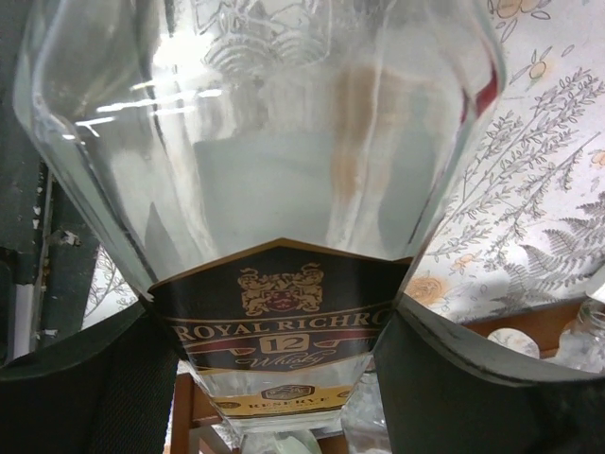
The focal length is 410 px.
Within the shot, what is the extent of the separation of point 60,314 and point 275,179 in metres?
0.293

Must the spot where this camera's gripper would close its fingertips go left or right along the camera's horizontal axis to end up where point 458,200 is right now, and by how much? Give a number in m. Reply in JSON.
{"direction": "right", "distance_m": 0.108}

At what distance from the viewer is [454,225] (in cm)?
28.1

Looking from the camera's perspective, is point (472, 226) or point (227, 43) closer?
point (227, 43)

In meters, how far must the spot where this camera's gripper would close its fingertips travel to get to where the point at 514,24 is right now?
0.160

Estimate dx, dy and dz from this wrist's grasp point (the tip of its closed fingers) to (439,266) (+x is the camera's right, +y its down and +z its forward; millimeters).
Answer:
(110, 9, 161)

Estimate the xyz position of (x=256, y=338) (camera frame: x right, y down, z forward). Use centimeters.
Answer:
(-1.3, 3.0, 11.1)

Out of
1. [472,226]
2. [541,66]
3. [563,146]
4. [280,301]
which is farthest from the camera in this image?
[472,226]

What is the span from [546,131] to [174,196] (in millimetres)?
232

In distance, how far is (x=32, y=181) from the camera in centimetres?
20.3

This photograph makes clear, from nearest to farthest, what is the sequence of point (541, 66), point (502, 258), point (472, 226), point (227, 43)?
1. point (227, 43)
2. point (541, 66)
3. point (472, 226)
4. point (502, 258)

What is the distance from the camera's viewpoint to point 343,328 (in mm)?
92

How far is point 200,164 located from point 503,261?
0.299 meters

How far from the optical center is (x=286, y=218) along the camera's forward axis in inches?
3.37

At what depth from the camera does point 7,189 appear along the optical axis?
204 millimetres

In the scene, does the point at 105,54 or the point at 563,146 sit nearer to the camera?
the point at 105,54

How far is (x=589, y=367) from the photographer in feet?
0.113

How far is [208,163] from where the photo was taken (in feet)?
0.251

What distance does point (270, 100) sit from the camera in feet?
0.237

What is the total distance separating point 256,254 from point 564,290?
36.3cm

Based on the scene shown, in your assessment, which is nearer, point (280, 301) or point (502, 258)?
point (280, 301)

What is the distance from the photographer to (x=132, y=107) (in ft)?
0.232

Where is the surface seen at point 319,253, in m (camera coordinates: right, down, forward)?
(0.004, 0.006, 0.093)

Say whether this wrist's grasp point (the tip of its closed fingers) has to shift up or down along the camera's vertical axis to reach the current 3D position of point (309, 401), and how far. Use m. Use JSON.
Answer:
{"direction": "down", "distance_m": 0.041}

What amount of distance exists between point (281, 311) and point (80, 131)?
0.061 metres

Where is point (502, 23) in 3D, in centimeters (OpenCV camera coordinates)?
(9.1, -9.3, 19.0)
